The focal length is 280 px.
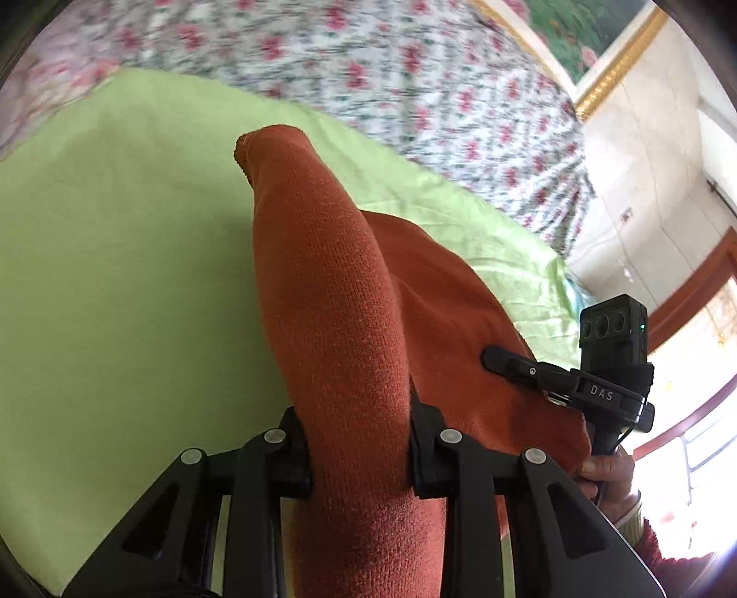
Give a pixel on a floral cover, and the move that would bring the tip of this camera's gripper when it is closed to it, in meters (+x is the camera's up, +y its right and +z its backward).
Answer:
[414, 69], offset (0.464, 0.092, -0.238)

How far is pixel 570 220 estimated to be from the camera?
74.8 centimetres

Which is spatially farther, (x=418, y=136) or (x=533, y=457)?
(x=418, y=136)

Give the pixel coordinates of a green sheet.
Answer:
(115,276)

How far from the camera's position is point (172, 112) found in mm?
251

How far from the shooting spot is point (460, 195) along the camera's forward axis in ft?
1.84

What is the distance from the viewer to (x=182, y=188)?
227 mm

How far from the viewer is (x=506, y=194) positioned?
0.64 meters

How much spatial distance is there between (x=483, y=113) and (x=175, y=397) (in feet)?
2.26

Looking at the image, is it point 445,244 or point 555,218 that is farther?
point 555,218

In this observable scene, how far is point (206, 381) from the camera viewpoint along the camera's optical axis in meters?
0.16

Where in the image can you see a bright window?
[691, 368]

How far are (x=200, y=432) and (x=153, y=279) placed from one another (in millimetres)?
119

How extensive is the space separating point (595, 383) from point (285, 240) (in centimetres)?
19.0

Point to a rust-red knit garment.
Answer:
(331, 299)

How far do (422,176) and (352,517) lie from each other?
55.8 centimetres

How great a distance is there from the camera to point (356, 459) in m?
0.07

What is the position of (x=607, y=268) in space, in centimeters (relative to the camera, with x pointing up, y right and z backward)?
(28.1, 167.5, -141.4)

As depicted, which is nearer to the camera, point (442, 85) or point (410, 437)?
point (410, 437)

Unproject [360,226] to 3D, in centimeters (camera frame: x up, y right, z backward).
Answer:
(3.1, -0.1, -10.4)

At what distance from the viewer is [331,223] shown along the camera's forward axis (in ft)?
0.33
